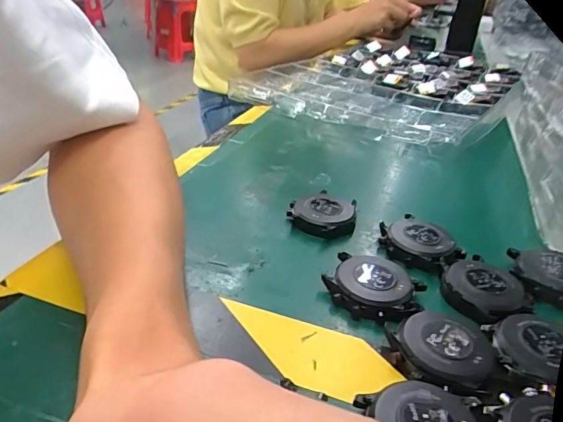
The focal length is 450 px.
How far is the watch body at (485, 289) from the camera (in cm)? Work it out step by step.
Endpoints: (445, 265), (531, 312)
Real span ~ 5.5 cm
Apparent span = sqrt((531 - 445)**2 + (312 - 265)**2) = 98 px
Depth = focal length * real span / apparent span = 450 * 5.5 / 98 = 25.3 cm
